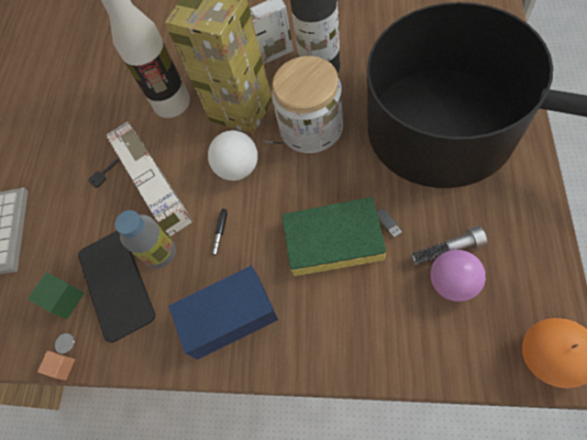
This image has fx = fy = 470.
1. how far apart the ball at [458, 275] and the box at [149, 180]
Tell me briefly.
~0.399 m
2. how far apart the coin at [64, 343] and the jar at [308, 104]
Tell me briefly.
~0.429 m
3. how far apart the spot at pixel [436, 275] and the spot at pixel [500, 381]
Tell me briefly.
~0.128 m
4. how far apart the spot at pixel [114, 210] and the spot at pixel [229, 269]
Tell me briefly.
~0.199 m
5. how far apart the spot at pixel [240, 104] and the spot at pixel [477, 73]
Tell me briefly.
~0.332 m
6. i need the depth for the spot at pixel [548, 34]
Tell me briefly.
Depth: 1.838 m.
